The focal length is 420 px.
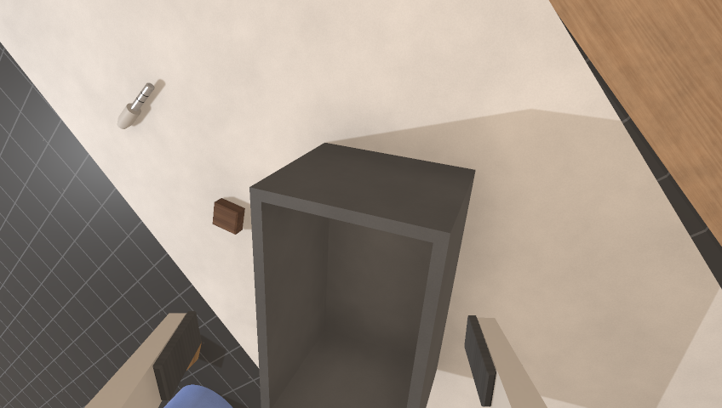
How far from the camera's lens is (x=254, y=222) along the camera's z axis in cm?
22.4

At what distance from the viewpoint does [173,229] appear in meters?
0.383

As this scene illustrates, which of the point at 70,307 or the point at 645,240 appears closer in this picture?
the point at 645,240

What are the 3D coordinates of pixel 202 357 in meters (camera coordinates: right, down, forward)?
(-0.167, 0.162, 0.444)

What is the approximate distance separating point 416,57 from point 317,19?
6.8 cm

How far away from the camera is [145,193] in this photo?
378mm

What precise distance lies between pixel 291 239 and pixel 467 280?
0.126m

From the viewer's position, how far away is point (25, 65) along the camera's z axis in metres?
0.370

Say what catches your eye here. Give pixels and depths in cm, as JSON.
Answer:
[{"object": "block", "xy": [228, 216], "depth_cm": 33.6}, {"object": "bin", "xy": [354, 276], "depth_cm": 32.5}, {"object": "plug", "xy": [134, 108], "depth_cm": 33.2}]

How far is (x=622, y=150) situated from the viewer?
0.229 meters

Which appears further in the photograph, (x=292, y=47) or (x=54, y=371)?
(x=54, y=371)

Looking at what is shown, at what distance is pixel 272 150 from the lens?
0.311 meters

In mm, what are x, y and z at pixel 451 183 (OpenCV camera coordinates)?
(52, -12, 239)

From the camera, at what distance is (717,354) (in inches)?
9.94

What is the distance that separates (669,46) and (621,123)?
759 millimetres

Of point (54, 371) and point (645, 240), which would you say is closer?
point (645, 240)

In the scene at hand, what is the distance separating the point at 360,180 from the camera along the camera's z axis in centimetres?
23.4

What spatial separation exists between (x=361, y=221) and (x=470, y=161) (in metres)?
0.098
